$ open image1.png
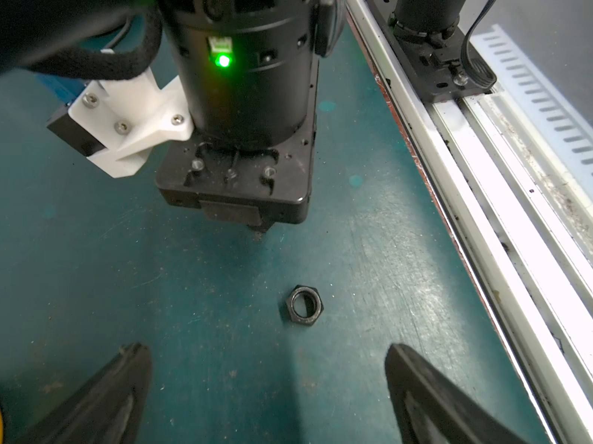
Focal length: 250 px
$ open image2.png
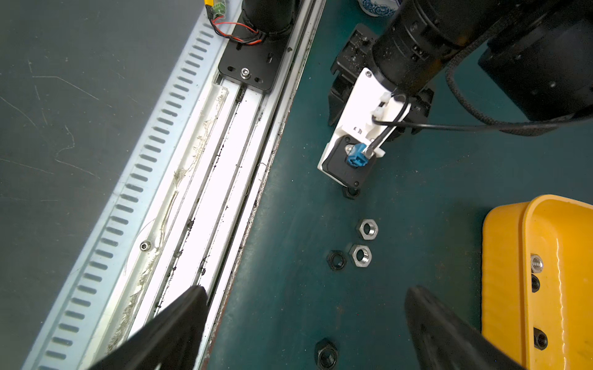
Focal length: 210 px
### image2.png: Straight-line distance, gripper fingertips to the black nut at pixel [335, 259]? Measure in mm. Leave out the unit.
176

